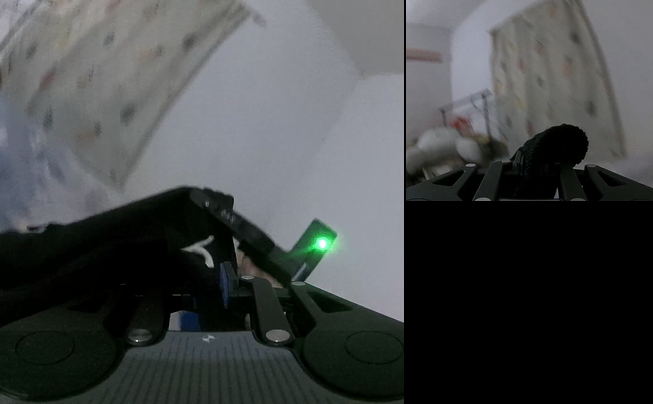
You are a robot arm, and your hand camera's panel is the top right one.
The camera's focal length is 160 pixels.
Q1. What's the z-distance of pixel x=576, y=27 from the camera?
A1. about 108.7 cm

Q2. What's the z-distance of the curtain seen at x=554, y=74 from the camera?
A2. about 117.7 cm

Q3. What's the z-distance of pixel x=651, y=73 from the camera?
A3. about 77.5 cm

